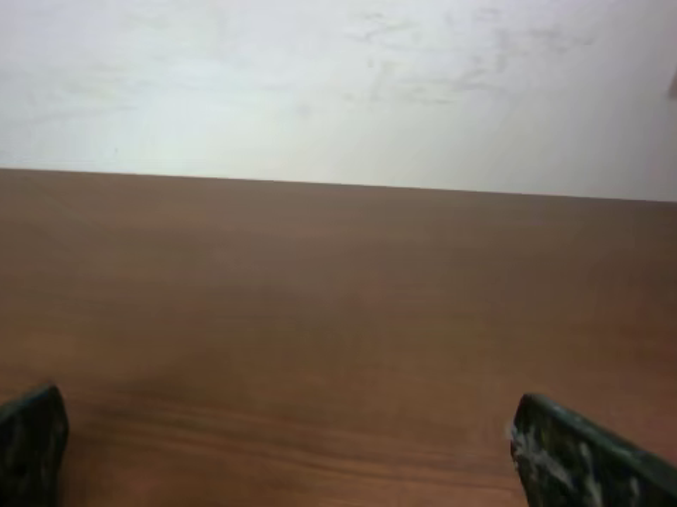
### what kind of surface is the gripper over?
It's over a brown wood-grain surface.

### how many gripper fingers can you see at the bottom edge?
two fingers

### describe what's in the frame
Two dark, mottled gripper fingertips poke in at the bottom corners over a bare brown wood-grain surface, with a scuffed whitish area across the top.

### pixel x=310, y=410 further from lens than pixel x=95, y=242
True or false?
false

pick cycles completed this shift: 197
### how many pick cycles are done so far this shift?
197 pick cycles have been completed this shift.

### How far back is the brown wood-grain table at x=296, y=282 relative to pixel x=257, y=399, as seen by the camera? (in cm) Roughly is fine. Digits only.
12

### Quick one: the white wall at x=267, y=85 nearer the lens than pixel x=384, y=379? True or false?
false

